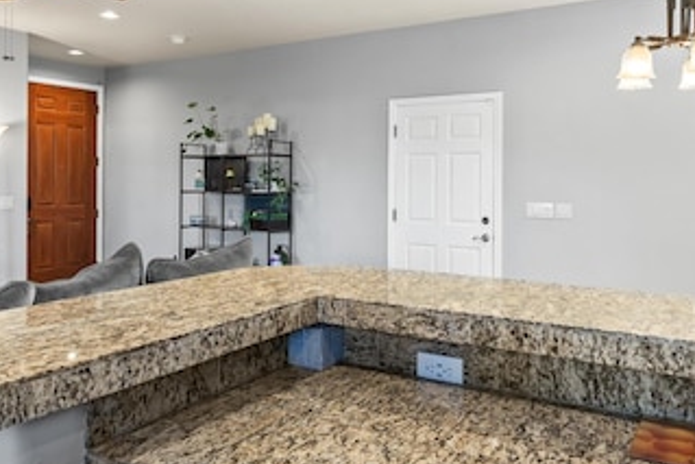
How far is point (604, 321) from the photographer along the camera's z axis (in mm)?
1166

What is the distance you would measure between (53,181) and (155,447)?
260 inches

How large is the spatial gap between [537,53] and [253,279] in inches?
146

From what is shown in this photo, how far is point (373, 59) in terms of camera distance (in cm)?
543

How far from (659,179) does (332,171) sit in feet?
9.10

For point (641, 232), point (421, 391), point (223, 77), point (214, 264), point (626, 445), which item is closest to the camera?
point (626, 445)

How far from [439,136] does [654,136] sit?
166 cm

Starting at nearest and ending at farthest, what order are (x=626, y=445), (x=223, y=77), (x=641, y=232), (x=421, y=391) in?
(x=626, y=445) → (x=421, y=391) → (x=641, y=232) → (x=223, y=77)

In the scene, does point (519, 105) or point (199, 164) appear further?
point (199, 164)

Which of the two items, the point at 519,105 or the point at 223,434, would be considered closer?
the point at 223,434

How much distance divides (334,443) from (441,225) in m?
4.20

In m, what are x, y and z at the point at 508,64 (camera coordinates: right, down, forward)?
(1.26, -1.31, 4.75)

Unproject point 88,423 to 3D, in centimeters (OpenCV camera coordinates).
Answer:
(-41, 30, 109)

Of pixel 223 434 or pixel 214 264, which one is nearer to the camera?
pixel 223 434

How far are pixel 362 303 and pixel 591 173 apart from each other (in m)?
3.60

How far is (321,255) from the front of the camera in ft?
19.5

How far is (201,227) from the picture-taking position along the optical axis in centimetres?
654

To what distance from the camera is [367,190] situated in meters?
5.58

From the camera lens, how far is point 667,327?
112 centimetres

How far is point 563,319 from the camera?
118 cm

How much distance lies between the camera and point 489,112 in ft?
16.0

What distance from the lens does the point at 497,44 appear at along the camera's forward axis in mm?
4795

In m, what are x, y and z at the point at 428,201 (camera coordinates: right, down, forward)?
(0.68, -0.27, 5.23)
